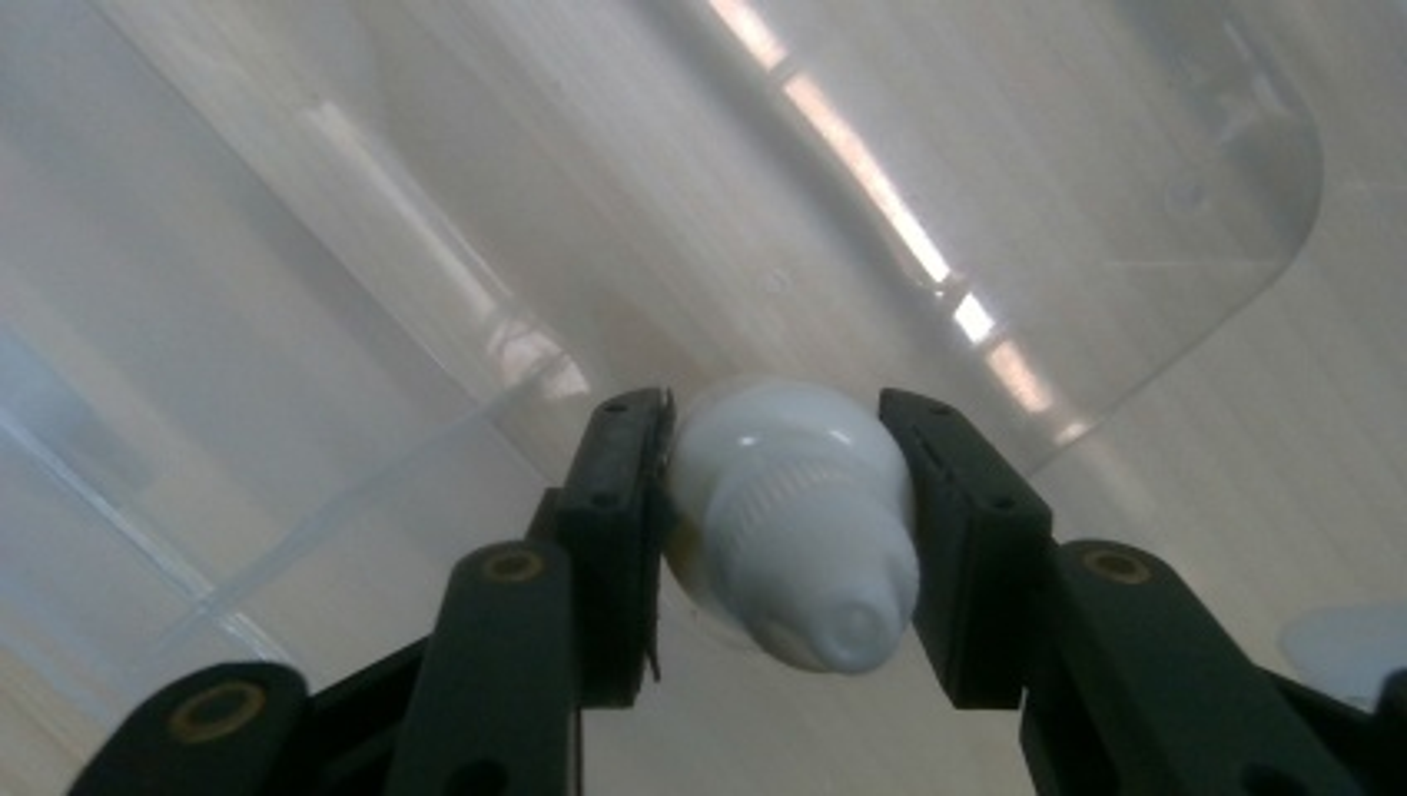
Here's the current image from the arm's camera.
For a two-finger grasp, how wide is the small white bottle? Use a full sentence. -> A grasp on the small white bottle requires a jaw opening of about 1.0 inches.
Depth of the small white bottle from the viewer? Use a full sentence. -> Along the camera's viewing axis, the small white bottle is 2.8 inches out.
